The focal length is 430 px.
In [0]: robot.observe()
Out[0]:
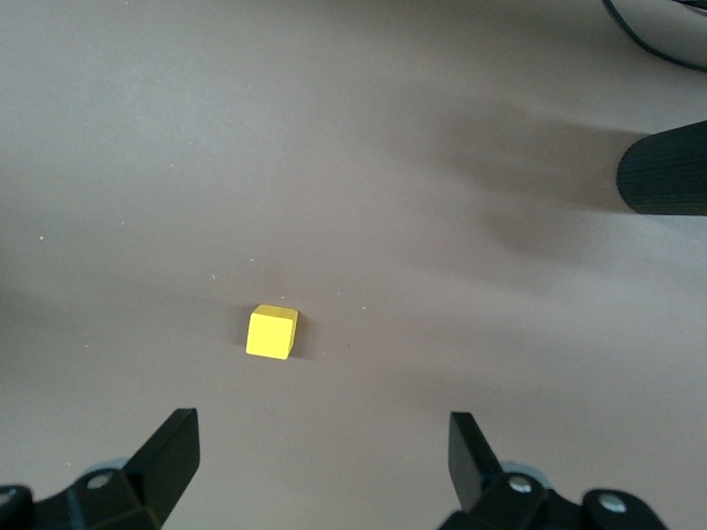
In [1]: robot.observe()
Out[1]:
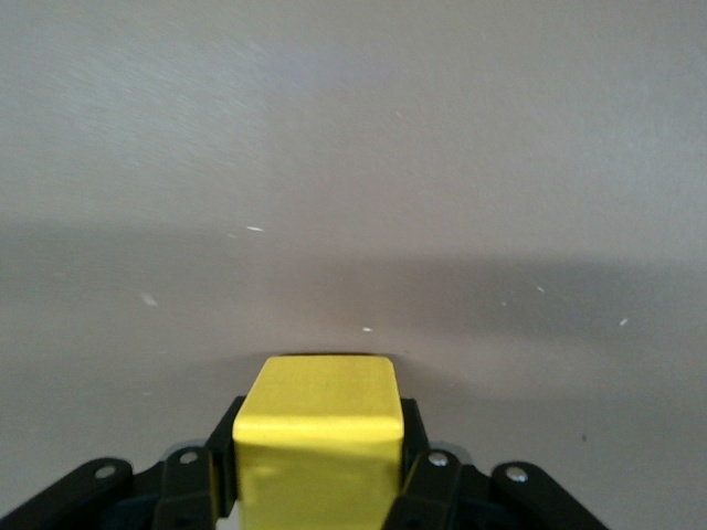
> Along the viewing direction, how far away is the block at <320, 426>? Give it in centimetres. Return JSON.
{"estimate_cm": 12.4}
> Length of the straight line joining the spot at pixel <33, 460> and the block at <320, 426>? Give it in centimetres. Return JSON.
{"estimate_cm": 15.8}
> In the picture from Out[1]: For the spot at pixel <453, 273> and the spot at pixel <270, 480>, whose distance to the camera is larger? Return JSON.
{"estimate": "spot at pixel <453, 273>"}
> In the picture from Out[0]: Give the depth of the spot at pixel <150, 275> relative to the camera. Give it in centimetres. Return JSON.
{"estimate_cm": 53.7}
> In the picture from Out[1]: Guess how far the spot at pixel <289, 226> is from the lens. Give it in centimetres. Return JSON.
{"estimate_cm": 16.8}
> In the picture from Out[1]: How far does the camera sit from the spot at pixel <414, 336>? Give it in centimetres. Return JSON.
{"estimate_cm": 17.5}
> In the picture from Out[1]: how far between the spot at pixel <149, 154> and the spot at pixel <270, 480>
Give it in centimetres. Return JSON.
{"estimate_cm": 12.7}
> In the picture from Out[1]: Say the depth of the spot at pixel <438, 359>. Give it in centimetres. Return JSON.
{"estimate_cm": 17.7}
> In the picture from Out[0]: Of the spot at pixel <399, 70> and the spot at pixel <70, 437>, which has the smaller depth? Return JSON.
{"estimate": "spot at pixel <399, 70>"}
